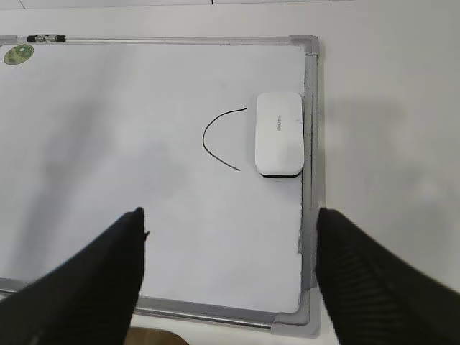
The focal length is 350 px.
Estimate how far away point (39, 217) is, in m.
0.461
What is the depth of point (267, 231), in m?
0.414
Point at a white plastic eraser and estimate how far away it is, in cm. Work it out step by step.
Pixel: (280, 154)
Endpoints: (255, 134), (302, 134)
Size in pixels = 302 - 255 = 47 px
Real size ≈ 6.1 cm
Depth = focal length · real size / size in pixels = 350 · 6.1 / 47 = 45.4 cm
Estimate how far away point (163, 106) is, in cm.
54.2
